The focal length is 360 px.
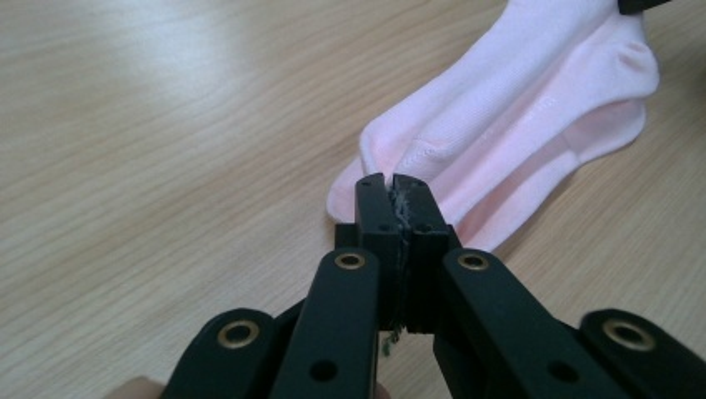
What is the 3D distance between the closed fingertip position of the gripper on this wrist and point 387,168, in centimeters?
2.7

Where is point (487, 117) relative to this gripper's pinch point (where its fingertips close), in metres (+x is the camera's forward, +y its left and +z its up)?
(0.023, -0.041, 0.039)

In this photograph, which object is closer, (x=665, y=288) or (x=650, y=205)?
(x=665, y=288)

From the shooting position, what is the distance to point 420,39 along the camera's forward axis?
0.726ft

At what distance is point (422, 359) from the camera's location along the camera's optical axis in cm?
12.3

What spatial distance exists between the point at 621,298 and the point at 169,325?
170 millimetres

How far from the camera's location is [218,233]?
0.142 meters

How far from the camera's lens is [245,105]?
18.0cm

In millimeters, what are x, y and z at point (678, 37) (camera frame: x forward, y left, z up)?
(247, -224, 112)

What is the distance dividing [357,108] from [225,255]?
97 millimetres

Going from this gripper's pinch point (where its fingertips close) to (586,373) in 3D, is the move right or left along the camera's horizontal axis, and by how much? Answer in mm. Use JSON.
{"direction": "right", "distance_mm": 22}

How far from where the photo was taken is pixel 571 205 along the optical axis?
16.4cm

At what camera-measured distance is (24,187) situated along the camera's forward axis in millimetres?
146

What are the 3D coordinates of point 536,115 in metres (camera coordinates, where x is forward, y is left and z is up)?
(0.155, -0.079, 0.036)

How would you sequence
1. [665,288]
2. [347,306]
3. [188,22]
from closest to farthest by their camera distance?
[347,306] → [665,288] → [188,22]

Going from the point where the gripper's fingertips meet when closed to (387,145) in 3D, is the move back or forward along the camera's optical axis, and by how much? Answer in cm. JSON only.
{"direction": "forward", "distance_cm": 2.2}

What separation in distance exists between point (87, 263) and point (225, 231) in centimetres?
5.0

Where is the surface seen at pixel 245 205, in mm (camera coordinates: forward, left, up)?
(150, 45, -2)

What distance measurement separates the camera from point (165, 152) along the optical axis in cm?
16.1

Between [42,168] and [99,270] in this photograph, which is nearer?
[99,270]

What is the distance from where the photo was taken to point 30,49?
189mm

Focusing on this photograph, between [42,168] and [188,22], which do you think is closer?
[42,168]

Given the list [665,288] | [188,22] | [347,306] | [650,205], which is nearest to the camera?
[347,306]

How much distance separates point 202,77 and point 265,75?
0.033 m

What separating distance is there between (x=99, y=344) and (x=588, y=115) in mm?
221

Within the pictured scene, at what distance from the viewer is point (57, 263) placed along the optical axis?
13.1cm

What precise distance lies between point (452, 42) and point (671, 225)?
15.0 centimetres
